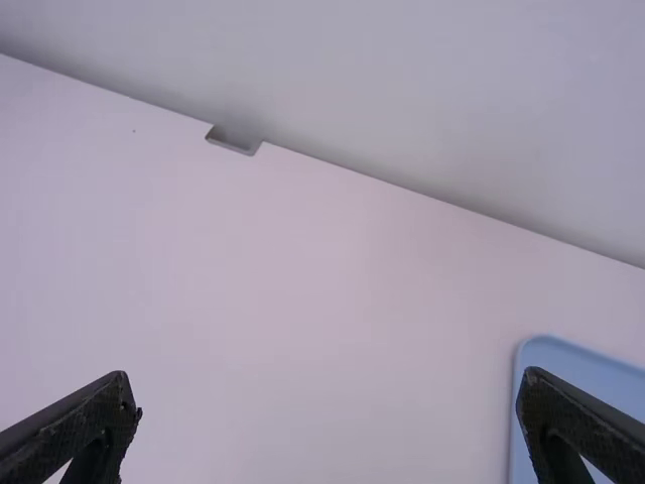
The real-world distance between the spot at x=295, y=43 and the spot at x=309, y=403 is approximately 35.0 centimeters.
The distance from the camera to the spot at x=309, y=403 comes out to 32.7 centimeters.
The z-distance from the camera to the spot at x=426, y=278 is 41.3 centimeters.
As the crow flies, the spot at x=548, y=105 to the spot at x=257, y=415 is 38.6 centimeters.
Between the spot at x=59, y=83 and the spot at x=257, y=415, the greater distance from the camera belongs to the spot at x=59, y=83.
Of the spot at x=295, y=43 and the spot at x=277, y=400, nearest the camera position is the spot at x=277, y=400.
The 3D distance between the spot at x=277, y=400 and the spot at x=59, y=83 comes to 48.1 centimeters.
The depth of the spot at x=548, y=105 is 37.5 centimeters.
